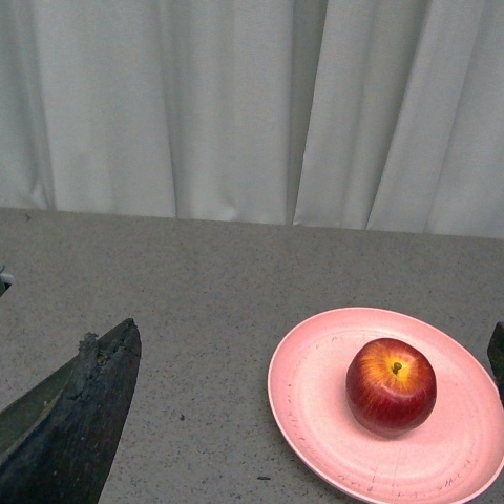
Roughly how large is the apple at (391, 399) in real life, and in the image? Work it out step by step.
Actual size: about 8.3 cm
Edge pixels: (391, 338), (391, 436)
Apparent size = 436 - 338 = 98 px
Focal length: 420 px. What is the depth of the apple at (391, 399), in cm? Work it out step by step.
Depth = focal length * actual size / apparent size = 420 * 8.3 / 98 = 35.6 cm
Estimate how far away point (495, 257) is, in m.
0.671
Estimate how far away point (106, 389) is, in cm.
8.1
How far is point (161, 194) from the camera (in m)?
0.682
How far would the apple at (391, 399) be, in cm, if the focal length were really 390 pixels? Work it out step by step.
Depth = focal length * actual size / apparent size = 390 * 8.3 / 98 = 33.0 cm
